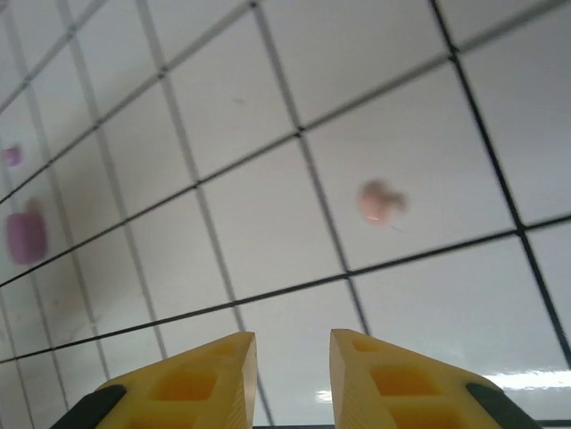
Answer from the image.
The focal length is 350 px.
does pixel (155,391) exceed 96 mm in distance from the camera No.
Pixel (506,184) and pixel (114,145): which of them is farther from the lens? Pixel (114,145).
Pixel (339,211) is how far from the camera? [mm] 228 mm.
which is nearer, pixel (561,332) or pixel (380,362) Pixel (380,362).
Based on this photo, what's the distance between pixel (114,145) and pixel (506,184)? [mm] 320 mm.
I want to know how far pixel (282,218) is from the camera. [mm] 250 mm.
